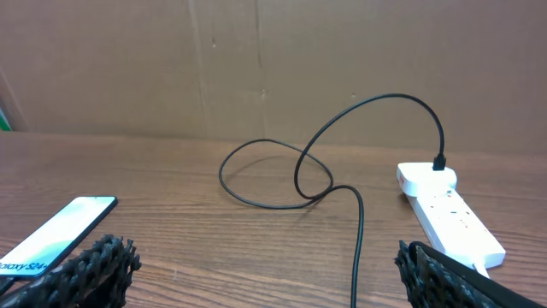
- Distance, please: fingertips to the phone. (Unit: inches)
- Roughly 15.7 inches
